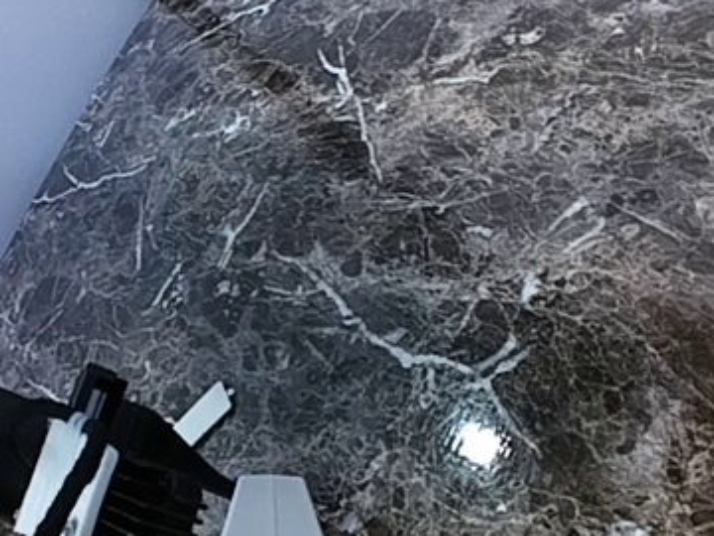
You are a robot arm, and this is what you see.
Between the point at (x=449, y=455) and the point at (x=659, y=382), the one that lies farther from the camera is the point at (x=449, y=455).
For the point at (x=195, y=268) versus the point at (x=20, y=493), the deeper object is the point at (x=195, y=268).
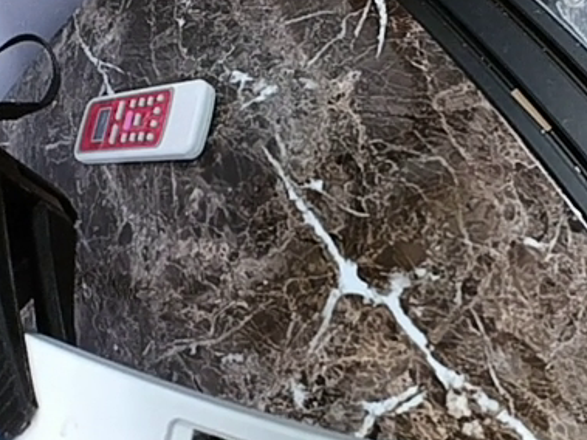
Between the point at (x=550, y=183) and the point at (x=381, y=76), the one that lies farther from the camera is the point at (x=381, y=76).
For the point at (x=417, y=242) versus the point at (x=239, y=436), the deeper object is the point at (x=417, y=242).
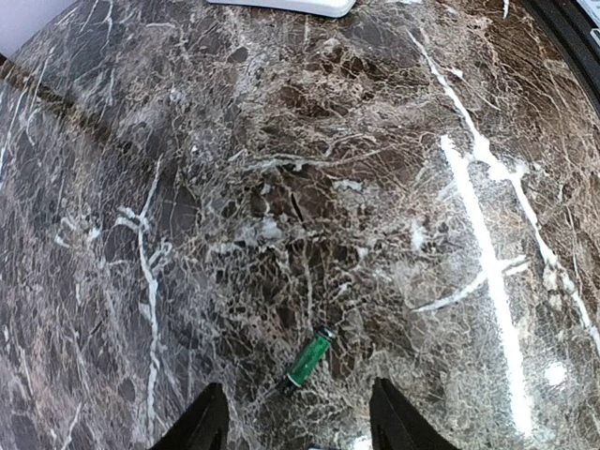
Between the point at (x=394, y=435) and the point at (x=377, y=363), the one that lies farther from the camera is the point at (x=377, y=363).
